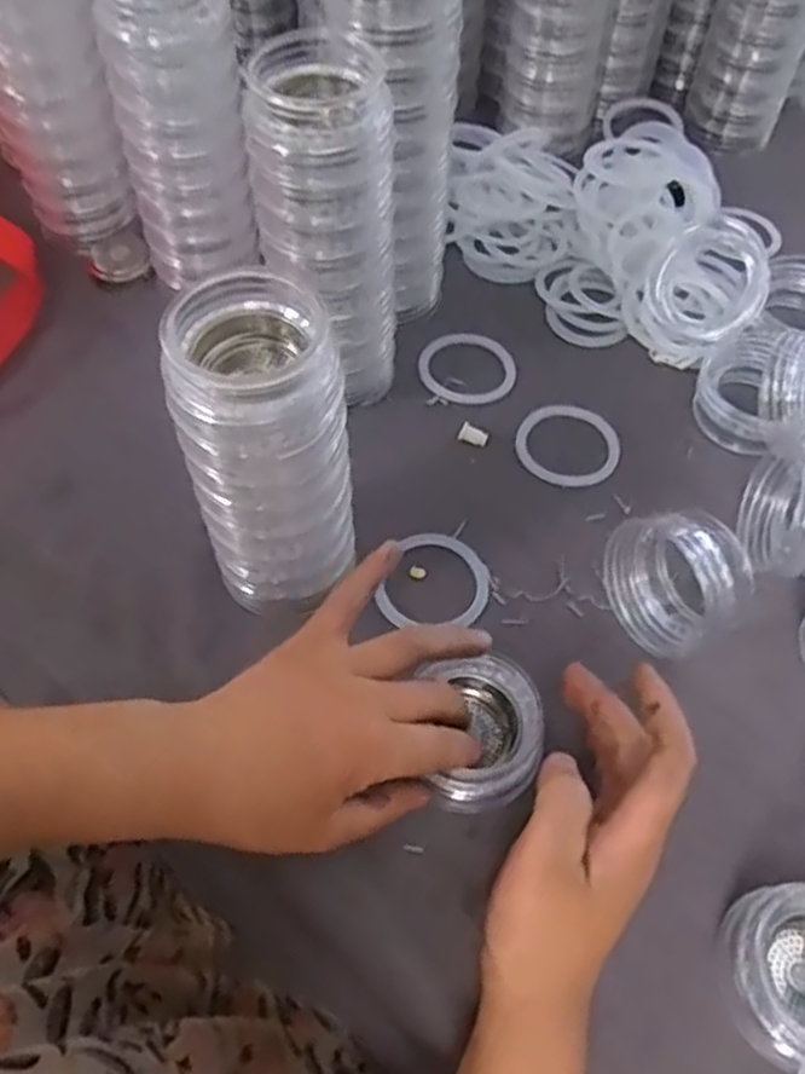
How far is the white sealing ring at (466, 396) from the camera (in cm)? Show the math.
Edge pixels: (417, 369), (516, 369)
True size ≈ 6.0 cm
Apparent size = 516 - 417 = 99 px
Focal length ≈ 860 px
Distance = focal length * true size / apparent size = 860 * 6.0 / 99 = 52.1 cm
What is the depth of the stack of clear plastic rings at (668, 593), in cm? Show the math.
Edge pixels: (602, 585), (754, 585)
True size ≈ 7.3 cm
Apparent size = 754 - 602 = 152 px
Distance = focal length * true size / apparent size = 860 * 7.3 / 152 = 41.3 cm
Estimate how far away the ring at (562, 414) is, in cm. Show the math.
Edge pixels: (514, 446), (620, 446)
True size ≈ 6.1 cm
Apparent size = 620 - 514 = 106 px
Distance = focal length * true size / apparent size = 860 * 6.1 / 106 = 49.5 cm
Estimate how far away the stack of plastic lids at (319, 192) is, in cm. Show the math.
Edge pixels: (314, 28), (350, 406)
True size ≈ 19.9 cm
Apparent size = sqrt((350 - 314)^2 + (406 - 28)^2) = 380 px
Distance = focal length * true size / apparent size = 860 * 19.9 / 380 = 45.0 cm
